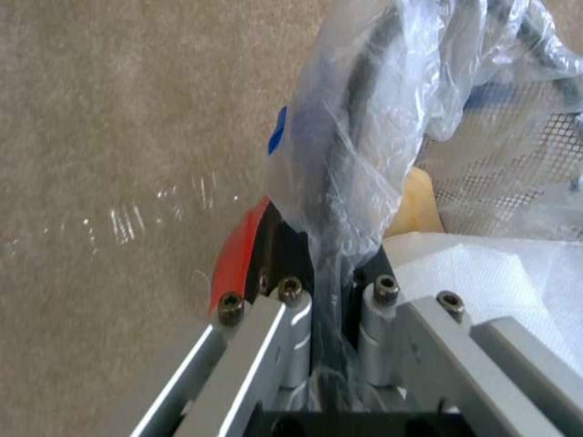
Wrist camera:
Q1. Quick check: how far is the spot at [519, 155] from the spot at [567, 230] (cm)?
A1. I get 5 cm.

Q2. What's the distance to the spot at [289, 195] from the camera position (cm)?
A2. About 11 cm from the camera.

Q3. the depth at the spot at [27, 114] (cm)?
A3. 40 cm.

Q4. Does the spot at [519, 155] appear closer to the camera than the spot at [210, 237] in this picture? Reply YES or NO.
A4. YES

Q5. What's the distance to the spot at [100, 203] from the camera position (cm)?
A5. Looks like 41 cm.

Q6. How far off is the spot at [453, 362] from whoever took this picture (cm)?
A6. Somewhere near 6 cm.

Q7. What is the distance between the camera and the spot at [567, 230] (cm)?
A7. It's roughly 18 cm from the lens.

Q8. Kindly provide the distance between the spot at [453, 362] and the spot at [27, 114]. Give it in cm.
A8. Close to 54 cm.

